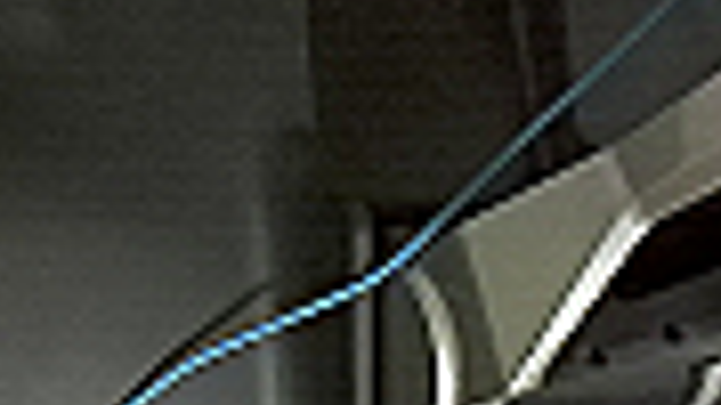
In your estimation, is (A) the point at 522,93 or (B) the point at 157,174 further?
(A) the point at 522,93

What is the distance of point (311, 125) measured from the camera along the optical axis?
0.392m

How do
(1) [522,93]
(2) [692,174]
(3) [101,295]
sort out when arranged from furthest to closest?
(1) [522,93] → (3) [101,295] → (2) [692,174]

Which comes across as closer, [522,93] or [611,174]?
[611,174]

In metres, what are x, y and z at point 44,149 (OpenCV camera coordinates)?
(-0.150, -0.025, 0.337)

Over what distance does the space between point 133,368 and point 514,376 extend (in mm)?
173

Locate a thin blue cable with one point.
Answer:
(328,303)

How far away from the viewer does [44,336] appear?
32.3 centimetres

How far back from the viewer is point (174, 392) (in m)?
0.344

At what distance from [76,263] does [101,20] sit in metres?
0.121

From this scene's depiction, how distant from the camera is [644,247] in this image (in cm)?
28.7

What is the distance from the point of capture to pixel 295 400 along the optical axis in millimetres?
363

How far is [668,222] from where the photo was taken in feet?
0.898

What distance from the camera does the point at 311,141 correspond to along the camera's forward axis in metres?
0.390

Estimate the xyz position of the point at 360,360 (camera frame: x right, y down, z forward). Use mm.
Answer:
(-1, 76, 352)

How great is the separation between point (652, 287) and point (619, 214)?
53 millimetres

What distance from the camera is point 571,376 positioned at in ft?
1.081

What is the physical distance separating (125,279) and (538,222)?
0.621 feet
